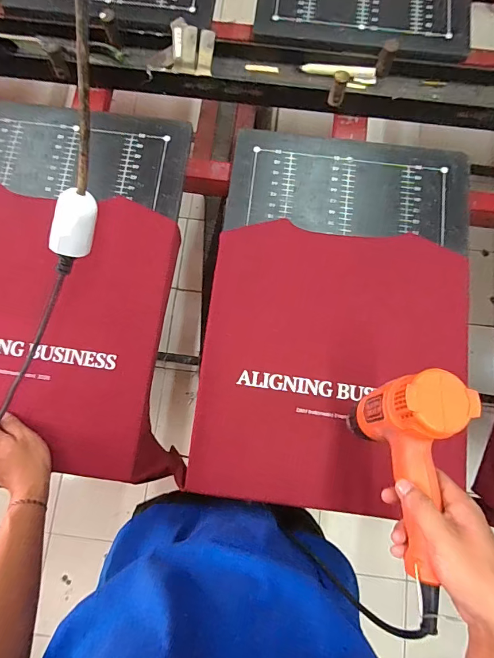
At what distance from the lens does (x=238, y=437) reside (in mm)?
577

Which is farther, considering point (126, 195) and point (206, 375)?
point (126, 195)

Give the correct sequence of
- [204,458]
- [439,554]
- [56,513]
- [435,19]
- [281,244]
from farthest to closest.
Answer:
[56,513]
[435,19]
[281,244]
[204,458]
[439,554]

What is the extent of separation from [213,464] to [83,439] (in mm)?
200

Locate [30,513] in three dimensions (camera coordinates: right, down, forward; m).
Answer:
(-0.271, 0.231, 0.472)

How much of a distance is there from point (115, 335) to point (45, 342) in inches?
4.13

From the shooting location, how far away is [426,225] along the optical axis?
0.65 m

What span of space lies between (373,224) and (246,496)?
0.47 metres

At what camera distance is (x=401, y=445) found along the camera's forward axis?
1.305ft

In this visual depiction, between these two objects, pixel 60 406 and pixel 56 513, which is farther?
pixel 56 513

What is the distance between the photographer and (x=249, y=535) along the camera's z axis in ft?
1.56

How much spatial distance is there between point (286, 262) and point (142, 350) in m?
0.27

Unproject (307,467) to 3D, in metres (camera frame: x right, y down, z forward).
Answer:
(0.088, 0.206, 0.572)

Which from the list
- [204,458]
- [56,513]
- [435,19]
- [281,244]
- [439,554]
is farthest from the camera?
[56,513]

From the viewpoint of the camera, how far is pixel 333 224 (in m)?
0.64

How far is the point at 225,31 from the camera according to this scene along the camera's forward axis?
2.536ft

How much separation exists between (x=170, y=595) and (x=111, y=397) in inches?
12.50

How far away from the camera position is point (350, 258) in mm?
628

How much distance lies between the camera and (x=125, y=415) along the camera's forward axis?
569 mm

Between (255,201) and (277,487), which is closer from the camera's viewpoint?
(277,487)

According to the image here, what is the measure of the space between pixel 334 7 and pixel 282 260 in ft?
1.71

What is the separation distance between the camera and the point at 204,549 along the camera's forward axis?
0.42m

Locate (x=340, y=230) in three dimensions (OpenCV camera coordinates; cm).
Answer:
(15.3, -16.3, 63.9)
